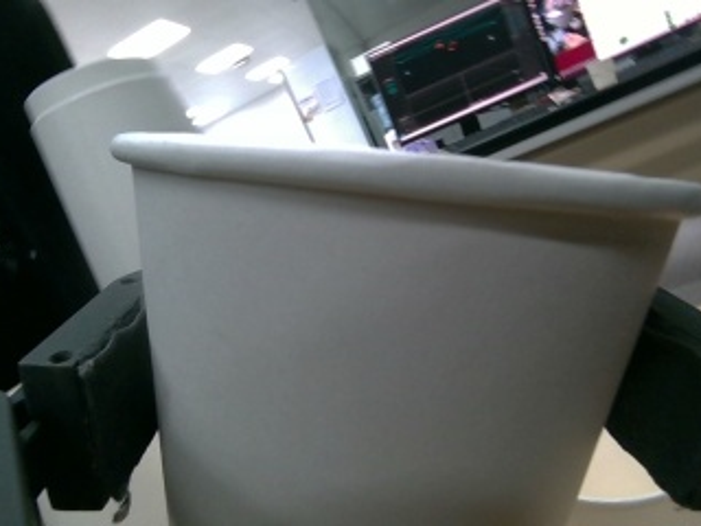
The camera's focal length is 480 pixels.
Where in the image can you see any cup?

(397, 351)

How distant is the spot at pixel (699, 474) from the spot at pixel (93, 428)? Give it in centimetres.

approx. 8.2 centimeters

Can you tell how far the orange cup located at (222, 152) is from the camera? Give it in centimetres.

not in the image

